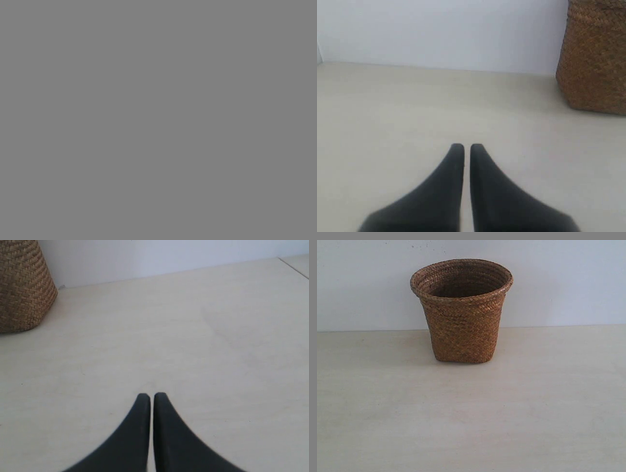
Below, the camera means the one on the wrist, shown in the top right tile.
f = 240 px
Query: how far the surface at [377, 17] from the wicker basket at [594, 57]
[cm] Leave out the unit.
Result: 53.9
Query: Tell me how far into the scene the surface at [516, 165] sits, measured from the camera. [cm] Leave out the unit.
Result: 37.5
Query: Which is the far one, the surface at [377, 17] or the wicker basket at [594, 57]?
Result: surface at [377, 17]
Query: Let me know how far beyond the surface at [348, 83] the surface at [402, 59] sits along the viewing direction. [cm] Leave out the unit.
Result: 10.4
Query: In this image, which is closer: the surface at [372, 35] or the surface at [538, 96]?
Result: surface at [538, 96]
